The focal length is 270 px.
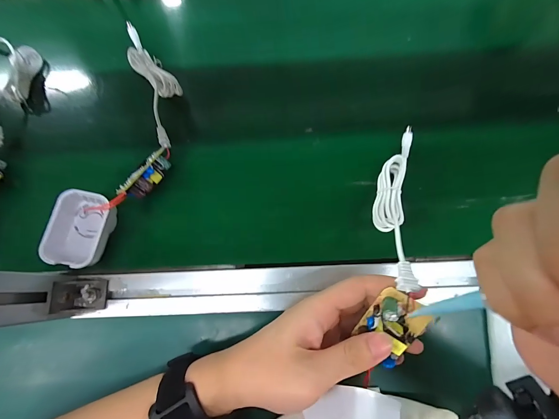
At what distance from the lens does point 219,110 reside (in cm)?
61.1

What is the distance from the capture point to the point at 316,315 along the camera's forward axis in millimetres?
194

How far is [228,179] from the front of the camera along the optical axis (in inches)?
17.84

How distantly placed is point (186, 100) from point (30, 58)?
9.56 inches

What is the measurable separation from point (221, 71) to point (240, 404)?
2.003 ft

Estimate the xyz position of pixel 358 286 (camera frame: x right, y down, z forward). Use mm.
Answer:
(59, 58, 203)

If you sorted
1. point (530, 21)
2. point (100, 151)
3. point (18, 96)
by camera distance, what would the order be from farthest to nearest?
point (530, 21) → point (100, 151) → point (18, 96)

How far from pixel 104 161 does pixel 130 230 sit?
192mm

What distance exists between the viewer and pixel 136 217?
312 millimetres

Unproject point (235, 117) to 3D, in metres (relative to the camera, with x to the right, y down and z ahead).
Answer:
(-0.103, -0.216, 0.640)

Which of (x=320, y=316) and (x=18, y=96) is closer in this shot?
(x=320, y=316)

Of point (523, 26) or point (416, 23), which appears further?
point (416, 23)

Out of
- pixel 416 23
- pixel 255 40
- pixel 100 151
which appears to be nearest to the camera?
pixel 100 151

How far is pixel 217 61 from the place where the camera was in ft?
1.931

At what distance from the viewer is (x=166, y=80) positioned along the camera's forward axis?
318 mm

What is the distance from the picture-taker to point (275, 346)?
0.632 feet

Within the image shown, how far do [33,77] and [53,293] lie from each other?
11.71 inches

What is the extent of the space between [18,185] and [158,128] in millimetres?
189

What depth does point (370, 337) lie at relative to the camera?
0.189 m

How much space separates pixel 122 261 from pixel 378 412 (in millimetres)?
280

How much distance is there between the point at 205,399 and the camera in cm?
18.6

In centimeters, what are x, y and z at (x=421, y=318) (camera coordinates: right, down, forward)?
(10.4, 8.0, 19.9)
